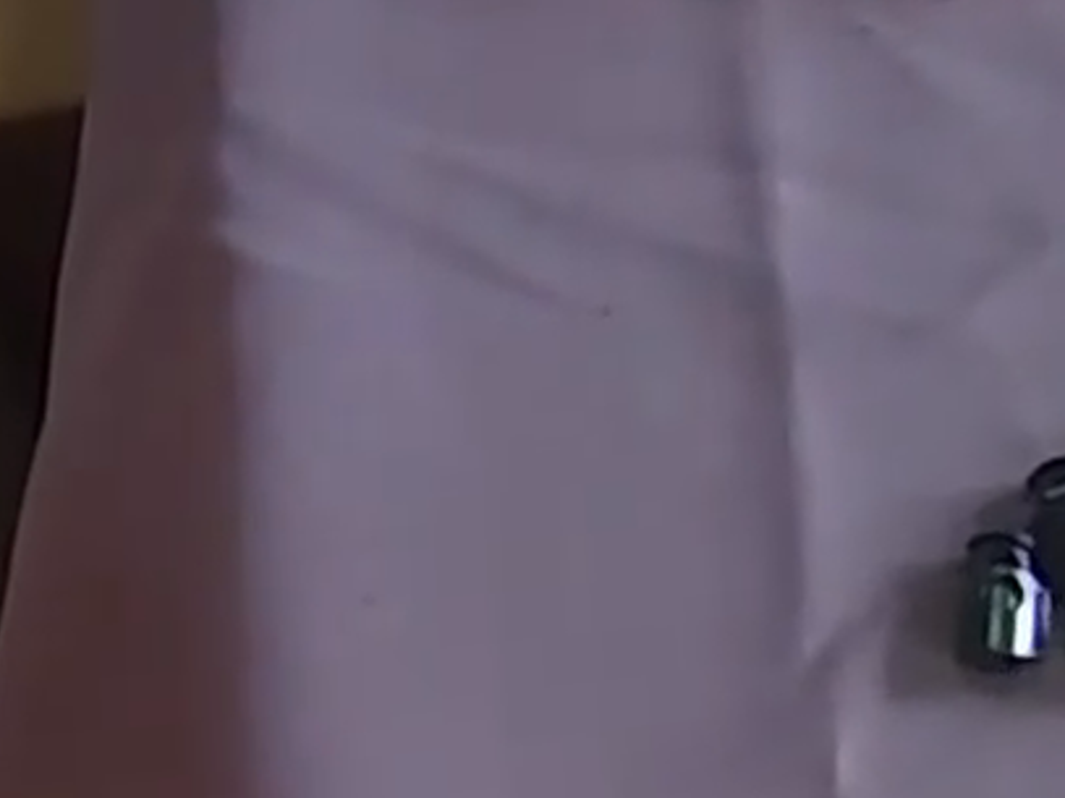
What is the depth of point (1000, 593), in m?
0.293
